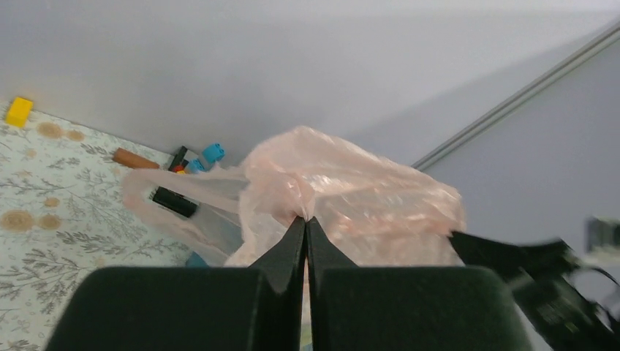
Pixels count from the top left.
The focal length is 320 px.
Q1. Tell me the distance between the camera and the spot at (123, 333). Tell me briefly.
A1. Roughly 30 millimeters from the viewpoint.

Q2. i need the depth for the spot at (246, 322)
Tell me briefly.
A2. Approximately 33 millimeters.

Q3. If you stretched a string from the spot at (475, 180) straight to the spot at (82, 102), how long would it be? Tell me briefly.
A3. Roughly 984 millimeters in a straight line.

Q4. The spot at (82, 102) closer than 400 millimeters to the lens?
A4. no

